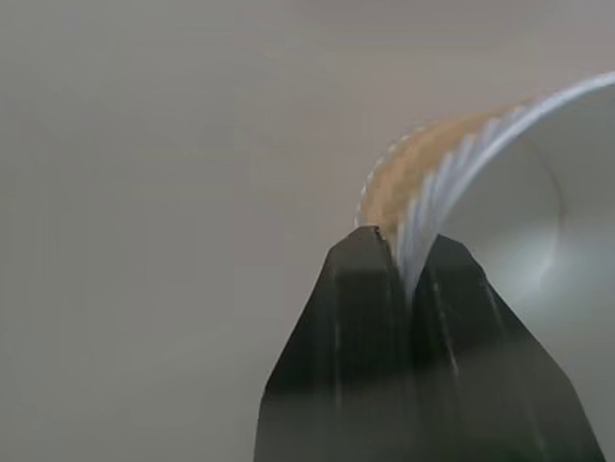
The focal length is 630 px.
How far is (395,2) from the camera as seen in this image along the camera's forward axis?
0.16m

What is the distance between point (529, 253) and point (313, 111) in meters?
0.06

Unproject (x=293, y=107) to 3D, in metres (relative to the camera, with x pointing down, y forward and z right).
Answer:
(-0.031, 0.156, -0.004)

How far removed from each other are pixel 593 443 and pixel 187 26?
12.5 cm

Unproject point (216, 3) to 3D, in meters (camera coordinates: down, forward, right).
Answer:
(-0.055, 0.149, -0.022)

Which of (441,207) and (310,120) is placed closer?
(441,207)

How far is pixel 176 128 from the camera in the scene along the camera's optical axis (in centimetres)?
15.3

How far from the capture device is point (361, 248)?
0.260 ft

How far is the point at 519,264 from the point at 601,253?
0.02 m

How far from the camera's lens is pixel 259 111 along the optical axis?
0.510 feet

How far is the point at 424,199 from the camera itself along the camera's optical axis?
0.265ft

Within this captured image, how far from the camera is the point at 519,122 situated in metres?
0.08

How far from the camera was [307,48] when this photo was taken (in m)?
0.15

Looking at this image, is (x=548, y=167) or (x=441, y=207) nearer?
(x=441, y=207)

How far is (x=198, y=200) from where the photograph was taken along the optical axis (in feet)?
0.52

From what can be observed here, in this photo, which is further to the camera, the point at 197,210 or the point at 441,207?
the point at 197,210

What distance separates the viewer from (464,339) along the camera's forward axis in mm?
67

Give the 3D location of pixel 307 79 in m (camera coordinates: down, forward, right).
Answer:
(-0.038, 0.156, 0.000)

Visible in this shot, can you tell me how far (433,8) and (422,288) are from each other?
0.11 meters
